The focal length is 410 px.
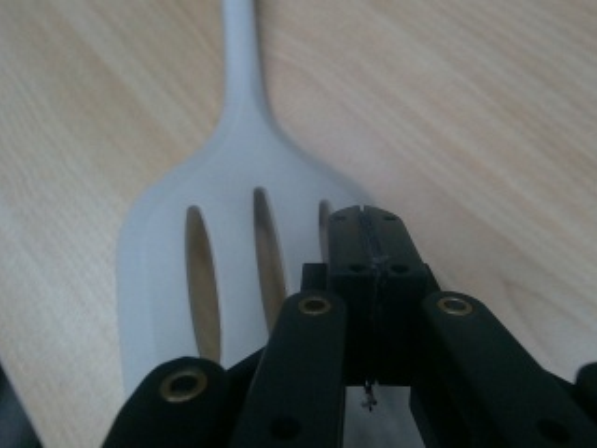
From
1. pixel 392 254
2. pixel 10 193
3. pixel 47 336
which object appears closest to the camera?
pixel 392 254

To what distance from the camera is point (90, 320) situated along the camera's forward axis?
0.125m

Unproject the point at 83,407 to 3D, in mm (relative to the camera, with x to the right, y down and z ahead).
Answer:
(-60, 51, 115)

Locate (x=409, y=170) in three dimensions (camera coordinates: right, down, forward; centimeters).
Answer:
(3.9, -1.9, 14.0)

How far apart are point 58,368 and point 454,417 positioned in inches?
4.36

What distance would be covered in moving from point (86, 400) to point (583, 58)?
0.696ft

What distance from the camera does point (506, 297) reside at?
0.395 feet

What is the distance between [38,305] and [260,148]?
3.39 inches

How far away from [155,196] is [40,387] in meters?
0.065

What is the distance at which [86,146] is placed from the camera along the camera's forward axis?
0.151 metres

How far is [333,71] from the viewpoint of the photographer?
16.0 cm

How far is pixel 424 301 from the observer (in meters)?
0.074

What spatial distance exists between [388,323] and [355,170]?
7.4 cm

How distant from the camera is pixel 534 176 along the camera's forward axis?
136mm

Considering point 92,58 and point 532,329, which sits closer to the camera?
point 532,329

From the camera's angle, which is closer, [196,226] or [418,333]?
[418,333]

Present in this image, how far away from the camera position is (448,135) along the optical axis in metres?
0.145

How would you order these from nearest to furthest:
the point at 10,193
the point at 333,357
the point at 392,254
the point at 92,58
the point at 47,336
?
the point at 333,357 → the point at 392,254 → the point at 47,336 → the point at 10,193 → the point at 92,58

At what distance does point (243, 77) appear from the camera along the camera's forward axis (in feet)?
0.527

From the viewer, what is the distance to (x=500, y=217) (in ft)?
0.429

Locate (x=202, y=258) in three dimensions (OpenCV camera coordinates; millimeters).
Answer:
(-28, 10, 119)

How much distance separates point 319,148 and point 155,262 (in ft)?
0.222

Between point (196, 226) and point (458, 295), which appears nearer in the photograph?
point (458, 295)
